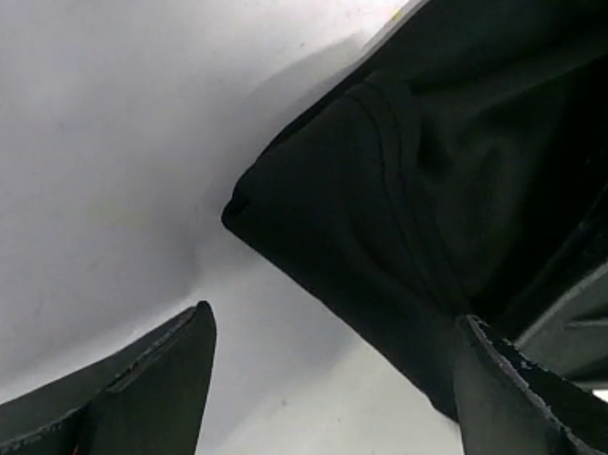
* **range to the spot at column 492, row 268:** 21 centimeters
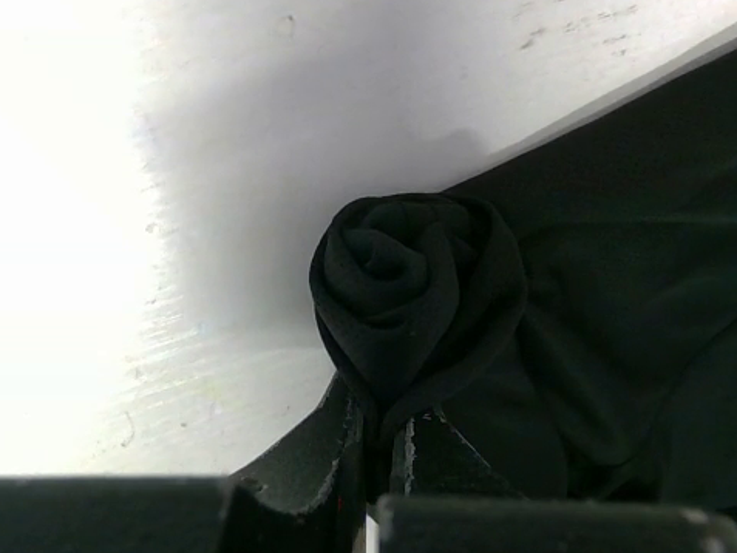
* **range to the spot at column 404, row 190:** 14 centimeters
